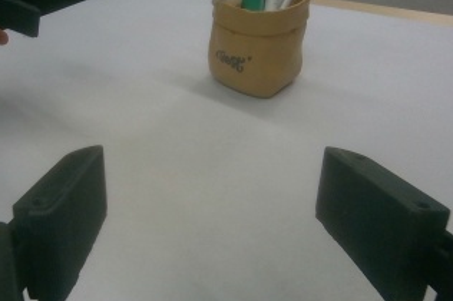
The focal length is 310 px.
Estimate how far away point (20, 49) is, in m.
0.411
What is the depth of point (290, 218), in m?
0.184
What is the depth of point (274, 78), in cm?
26.4
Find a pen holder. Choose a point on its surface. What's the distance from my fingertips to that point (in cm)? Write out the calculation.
Where the fingertips would meet: pixel (207, 161), depth ≈ 11.2 cm
Pen holder: pixel (255, 37), depth ≈ 24.3 cm
Forward = object depth − fingertip depth = 24.3 − 11.2 = 13.1 cm
Right of the fingertips ≈ 4.8 cm
Down from the fingertips ≈ -8.9 cm
Distance = √(forward² + right² + down²) = √(13.1² + 4.8² + (-8.9)²) = 16.5 cm
